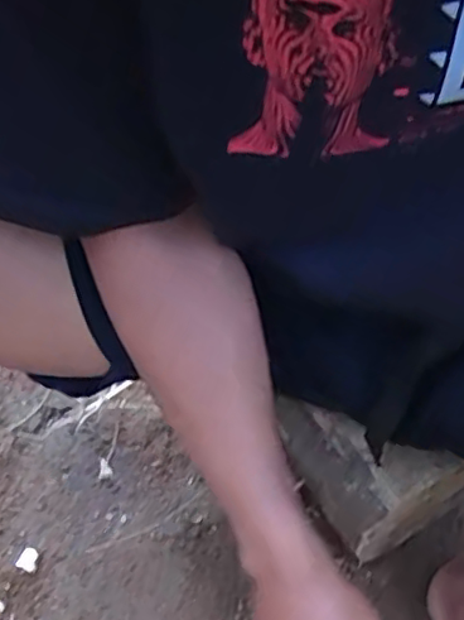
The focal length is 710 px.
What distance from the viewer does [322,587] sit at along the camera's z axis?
392mm

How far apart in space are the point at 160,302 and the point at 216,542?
1.043ft

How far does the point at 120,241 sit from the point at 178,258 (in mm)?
30

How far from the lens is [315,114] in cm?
26.5

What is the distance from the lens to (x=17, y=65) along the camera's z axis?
28.3 centimetres

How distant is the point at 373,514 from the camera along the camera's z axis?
0.517m

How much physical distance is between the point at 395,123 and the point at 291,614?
10.72 inches

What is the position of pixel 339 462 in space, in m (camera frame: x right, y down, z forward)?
(0.083, 0.118, 0.538)

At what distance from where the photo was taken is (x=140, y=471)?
0.642 m

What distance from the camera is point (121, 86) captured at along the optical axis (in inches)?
11.36

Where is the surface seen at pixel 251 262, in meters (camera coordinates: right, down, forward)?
(0.010, -0.024, 0.387)

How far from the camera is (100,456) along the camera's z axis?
647 mm

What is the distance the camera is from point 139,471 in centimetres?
64.2

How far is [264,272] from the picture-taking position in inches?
15.49

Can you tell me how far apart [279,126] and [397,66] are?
0.150ft

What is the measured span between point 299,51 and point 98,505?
474 mm

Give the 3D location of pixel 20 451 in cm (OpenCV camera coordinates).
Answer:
(-19.9, 13.3, 64.7)
